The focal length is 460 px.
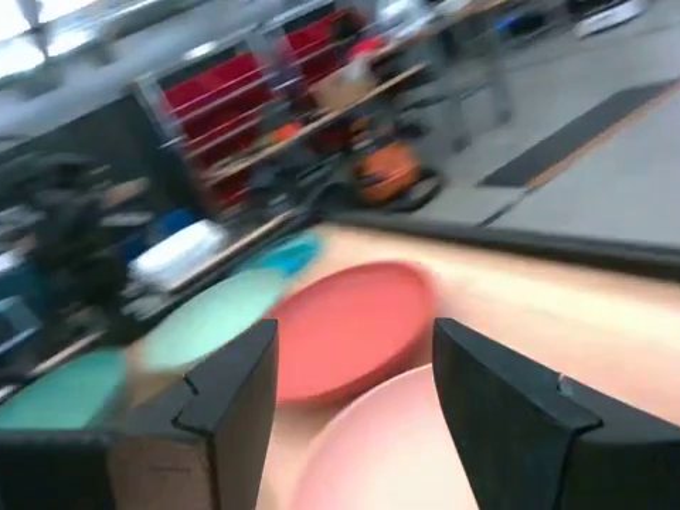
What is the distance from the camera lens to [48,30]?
11.466 feet

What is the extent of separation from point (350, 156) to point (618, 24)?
3.380m

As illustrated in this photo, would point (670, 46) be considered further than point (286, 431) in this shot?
Yes

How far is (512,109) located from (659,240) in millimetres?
2550

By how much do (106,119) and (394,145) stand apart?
2.378m

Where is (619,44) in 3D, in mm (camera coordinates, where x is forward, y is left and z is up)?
(4273, -2462, 1860)

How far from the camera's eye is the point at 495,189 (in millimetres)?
2740

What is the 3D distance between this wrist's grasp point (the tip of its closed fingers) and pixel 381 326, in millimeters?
314

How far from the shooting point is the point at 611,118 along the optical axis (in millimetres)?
2916

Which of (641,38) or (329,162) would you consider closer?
(329,162)

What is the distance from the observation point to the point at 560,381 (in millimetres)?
76

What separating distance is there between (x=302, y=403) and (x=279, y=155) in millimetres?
3147

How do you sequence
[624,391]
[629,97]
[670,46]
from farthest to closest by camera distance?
[670,46] → [629,97] → [624,391]

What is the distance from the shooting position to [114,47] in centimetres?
368.7

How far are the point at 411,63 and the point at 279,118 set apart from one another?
1.126m

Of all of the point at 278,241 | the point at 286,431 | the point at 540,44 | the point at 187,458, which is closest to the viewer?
the point at 187,458

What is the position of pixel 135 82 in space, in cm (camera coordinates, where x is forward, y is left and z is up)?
(378.6, 171.9, 144.5)

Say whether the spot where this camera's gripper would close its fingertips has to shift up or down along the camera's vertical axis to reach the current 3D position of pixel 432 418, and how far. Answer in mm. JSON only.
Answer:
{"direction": "down", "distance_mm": 89}

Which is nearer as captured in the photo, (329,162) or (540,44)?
(329,162)

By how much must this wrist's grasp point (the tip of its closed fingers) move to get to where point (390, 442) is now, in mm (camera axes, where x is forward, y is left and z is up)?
(199, -30, -104)

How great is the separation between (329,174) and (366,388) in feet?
9.897

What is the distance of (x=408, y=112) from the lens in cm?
423.4

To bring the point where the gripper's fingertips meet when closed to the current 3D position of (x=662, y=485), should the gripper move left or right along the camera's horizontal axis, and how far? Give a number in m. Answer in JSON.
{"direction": "right", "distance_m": 0.029}

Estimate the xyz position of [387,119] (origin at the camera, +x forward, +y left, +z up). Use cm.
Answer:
(352.3, -34.7, 101.2)

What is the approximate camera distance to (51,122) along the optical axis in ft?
11.843

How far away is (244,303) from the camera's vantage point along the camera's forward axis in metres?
0.600

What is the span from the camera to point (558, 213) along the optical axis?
7.240 feet
